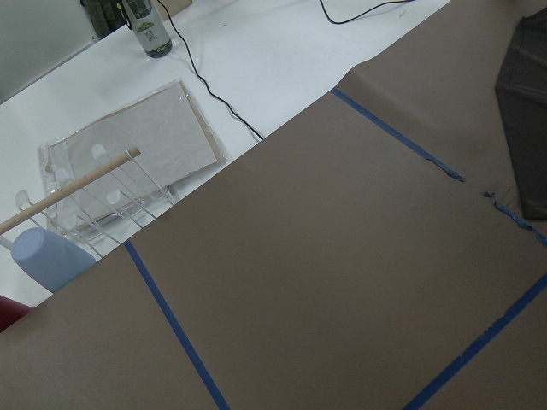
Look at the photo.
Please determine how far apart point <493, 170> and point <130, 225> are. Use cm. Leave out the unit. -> 57.6
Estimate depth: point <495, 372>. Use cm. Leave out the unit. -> 40.8
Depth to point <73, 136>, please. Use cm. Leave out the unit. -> 87.5
